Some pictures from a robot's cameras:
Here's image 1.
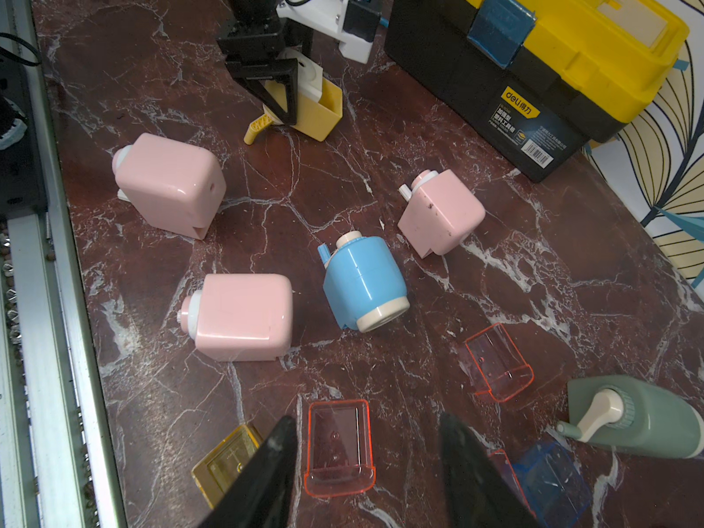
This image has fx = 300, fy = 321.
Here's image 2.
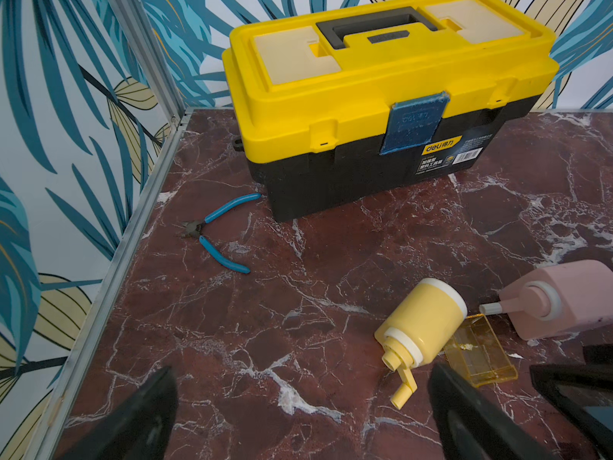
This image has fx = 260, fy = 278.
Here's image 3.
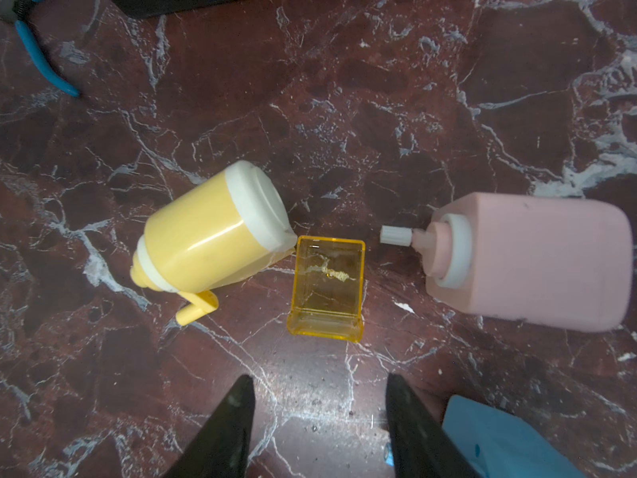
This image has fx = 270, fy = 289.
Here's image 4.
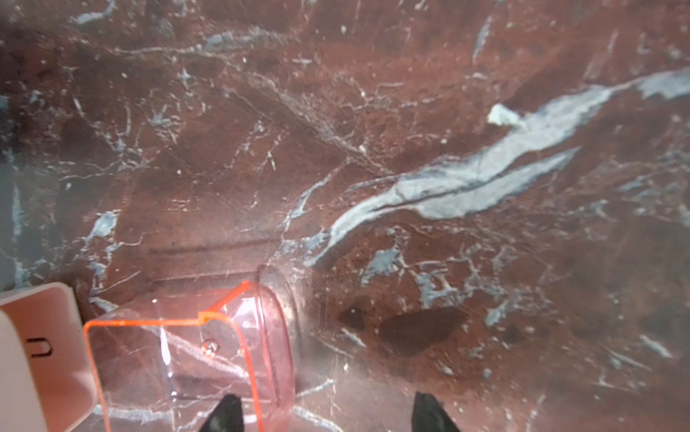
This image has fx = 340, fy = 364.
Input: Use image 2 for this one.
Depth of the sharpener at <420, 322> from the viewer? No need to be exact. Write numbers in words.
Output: Twenty-two centimetres.
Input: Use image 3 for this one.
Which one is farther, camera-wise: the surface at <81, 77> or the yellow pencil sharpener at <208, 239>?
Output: The surface at <81, 77>.
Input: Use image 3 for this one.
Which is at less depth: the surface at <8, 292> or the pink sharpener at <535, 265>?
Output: The pink sharpener at <535, 265>.
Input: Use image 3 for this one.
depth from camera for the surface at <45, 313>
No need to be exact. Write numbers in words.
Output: Twenty-three centimetres.
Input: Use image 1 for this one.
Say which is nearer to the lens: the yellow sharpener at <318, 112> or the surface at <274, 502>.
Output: The surface at <274, 502>.
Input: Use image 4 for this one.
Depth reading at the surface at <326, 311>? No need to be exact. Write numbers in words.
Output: Thirteen centimetres.
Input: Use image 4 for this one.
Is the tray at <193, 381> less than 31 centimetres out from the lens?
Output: Yes.
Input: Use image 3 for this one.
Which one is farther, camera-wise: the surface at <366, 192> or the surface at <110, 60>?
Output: The surface at <110, 60>.
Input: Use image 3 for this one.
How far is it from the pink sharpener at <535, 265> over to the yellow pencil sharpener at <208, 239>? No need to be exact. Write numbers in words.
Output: Fourteen centimetres.
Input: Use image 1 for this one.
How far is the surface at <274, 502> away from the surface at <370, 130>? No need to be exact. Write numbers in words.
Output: Forty-two centimetres.
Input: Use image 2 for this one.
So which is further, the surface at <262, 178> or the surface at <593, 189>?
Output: The surface at <593, 189>.
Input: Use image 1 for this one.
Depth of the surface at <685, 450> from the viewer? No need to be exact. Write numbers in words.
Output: Twenty-four centimetres.
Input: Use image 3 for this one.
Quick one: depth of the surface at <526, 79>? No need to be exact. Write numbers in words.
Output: Nineteen centimetres.
